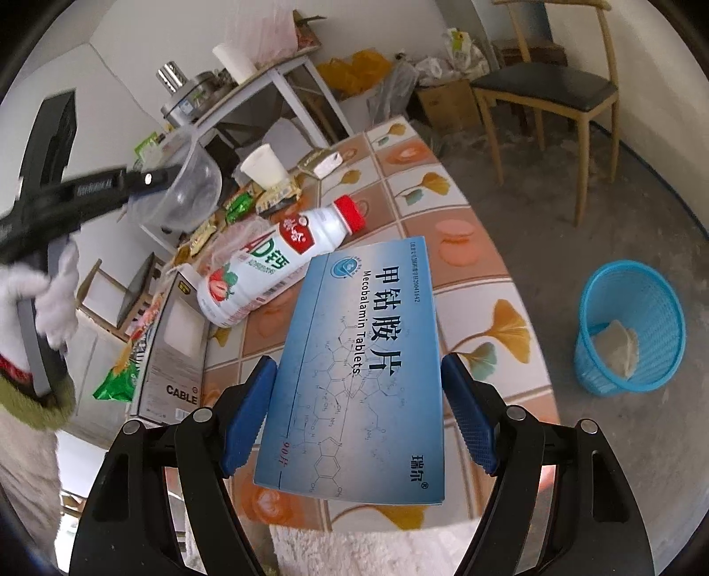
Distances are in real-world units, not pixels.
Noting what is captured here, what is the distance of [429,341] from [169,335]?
11.42 inches

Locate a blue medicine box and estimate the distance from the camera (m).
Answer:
(368,368), 0.106 m

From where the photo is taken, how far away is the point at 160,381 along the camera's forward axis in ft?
0.717

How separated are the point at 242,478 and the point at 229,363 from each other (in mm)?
132

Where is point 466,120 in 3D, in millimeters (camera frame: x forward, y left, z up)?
(1155, -555, 887)

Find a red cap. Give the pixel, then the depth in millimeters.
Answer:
(350, 214), 268 millimeters

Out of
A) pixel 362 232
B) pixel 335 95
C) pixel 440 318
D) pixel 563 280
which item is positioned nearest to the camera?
pixel 440 318

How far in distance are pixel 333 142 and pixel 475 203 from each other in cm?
100.8

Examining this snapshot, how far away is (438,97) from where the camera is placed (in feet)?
3.520

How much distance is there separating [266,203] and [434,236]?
0.316 metres

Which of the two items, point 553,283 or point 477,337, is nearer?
point 477,337

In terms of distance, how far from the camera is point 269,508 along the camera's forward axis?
6.18 inches

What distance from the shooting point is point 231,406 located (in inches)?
3.14

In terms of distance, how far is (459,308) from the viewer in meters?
0.196

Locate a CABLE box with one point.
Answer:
[173,346]

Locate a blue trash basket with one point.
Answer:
(629, 341)

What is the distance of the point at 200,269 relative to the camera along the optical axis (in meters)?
0.483

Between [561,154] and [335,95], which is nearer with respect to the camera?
[561,154]

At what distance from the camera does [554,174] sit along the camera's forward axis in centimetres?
76.1

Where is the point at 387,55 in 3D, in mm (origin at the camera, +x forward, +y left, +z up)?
(1368, -186, 1623)

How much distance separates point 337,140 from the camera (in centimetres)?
148.1
